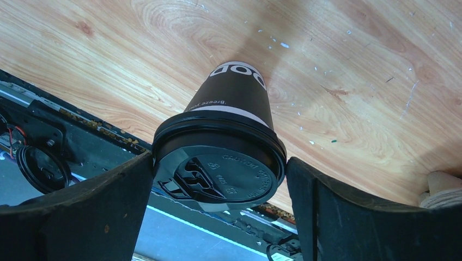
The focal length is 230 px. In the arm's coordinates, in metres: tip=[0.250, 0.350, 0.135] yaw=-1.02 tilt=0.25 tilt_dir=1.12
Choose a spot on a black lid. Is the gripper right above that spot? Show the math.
Black lid: pixel (218, 152)
Going straight down, the gripper lands at: (219, 157)
Gap right in the picture ≈ 0.002 m
Gap up in the picture ≈ 0.017 m
Picture right, in the arm's axes = (cos(yaw), sin(yaw)) = (cos(-1.02), sin(-1.02)) = (0.523, -0.852)
Picture up, in the arm's axes = (-sin(yaw), cos(yaw)) = (0.852, 0.523)
Move = gap right * picture right + gap up * picture up = 0.002 * (0.523, -0.852) + 0.017 * (0.852, 0.523) = (0.016, 0.007) m
Target = tip + move = (0.250, 0.350) + (0.016, 0.007) = (0.266, 0.357) m
Distance to move = sqrt(0.016^2 + 0.007^2) = 0.017 m
Lined up (within 0.02 m)? 0.017 < 0.02, so yes
